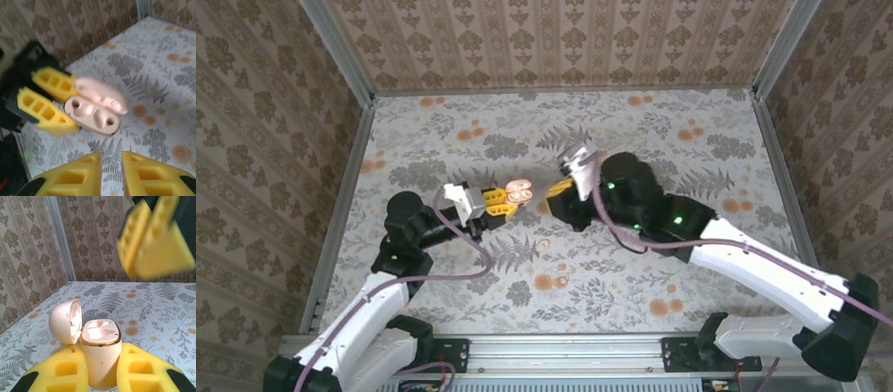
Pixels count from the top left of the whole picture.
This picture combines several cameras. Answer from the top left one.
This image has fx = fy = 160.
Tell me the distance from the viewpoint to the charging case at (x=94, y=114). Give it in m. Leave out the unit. 0.142
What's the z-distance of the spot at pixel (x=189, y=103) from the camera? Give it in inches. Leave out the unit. 15.8
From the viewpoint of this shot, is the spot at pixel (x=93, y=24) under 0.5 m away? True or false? false
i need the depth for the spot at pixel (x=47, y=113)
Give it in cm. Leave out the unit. 15.4
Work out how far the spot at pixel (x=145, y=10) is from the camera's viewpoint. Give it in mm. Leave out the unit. 760
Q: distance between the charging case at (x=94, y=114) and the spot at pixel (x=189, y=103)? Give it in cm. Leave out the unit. 35.6
